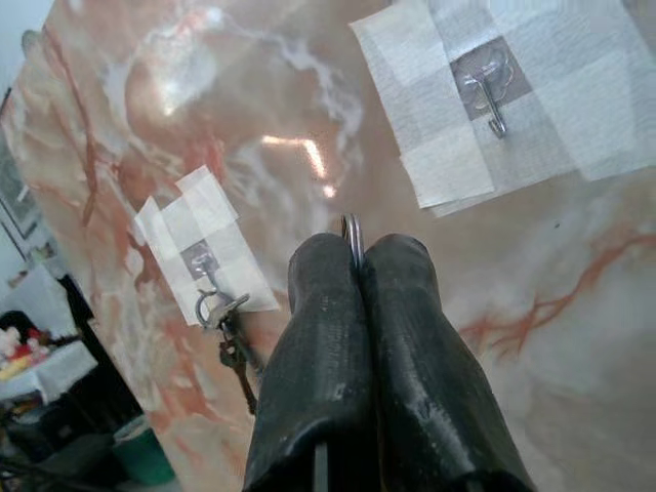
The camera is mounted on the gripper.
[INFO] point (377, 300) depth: 0.074 m
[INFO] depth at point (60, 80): 0.331 m
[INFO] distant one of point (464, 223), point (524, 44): point (464, 223)
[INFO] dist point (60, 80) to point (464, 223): 0.333 m
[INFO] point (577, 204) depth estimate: 0.161 m
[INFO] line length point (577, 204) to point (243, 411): 0.282 m
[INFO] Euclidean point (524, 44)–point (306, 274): 0.131 m
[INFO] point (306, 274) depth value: 0.084 m
